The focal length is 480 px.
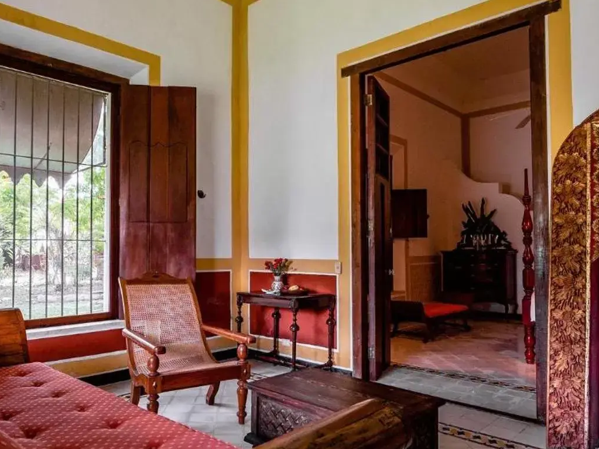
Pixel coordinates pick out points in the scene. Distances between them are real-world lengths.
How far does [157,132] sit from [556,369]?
3522 millimetres

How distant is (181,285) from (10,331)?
1.26m

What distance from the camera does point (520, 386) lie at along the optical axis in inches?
155

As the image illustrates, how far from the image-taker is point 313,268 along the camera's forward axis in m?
4.50

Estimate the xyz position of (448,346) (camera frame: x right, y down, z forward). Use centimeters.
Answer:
(163, 138, 547)

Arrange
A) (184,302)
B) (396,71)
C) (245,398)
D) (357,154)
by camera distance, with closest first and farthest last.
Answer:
(245,398) → (184,302) → (357,154) → (396,71)

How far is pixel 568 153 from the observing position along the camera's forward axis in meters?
3.00

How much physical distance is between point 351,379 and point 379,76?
5.29 meters

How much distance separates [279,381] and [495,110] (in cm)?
748

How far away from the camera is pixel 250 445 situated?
2633 mm

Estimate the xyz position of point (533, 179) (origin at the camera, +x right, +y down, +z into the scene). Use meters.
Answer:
(1.51, -0.29, 3.29)

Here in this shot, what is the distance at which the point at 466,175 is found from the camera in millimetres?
8667

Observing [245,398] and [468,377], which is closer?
[245,398]

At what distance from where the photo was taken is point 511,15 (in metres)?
3.48

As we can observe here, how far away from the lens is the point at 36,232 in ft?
12.5

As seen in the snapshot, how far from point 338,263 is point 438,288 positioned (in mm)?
4138

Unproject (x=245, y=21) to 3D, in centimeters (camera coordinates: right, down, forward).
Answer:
(-62, -221, 523)

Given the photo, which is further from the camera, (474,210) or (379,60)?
(474,210)

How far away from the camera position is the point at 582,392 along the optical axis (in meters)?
2.80

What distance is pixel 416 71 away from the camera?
24.2ft

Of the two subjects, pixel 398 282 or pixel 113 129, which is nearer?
pixel 113 129

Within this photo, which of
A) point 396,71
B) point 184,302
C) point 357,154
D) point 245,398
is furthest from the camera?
point 396,71

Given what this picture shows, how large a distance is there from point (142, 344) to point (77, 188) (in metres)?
1.95
